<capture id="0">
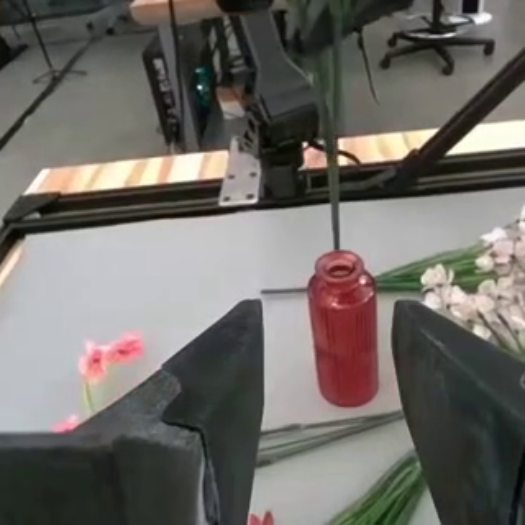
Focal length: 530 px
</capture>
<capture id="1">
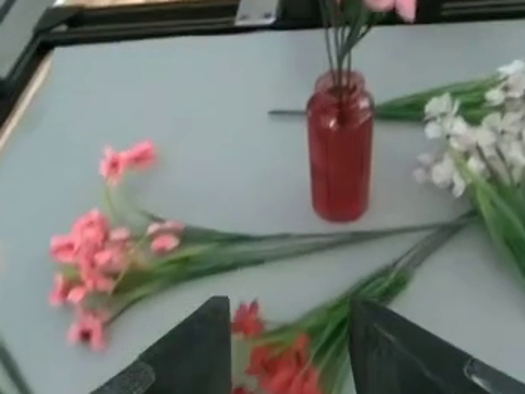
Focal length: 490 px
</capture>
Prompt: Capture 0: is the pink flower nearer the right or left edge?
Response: left

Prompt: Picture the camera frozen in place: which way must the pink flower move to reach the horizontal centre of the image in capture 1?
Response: right

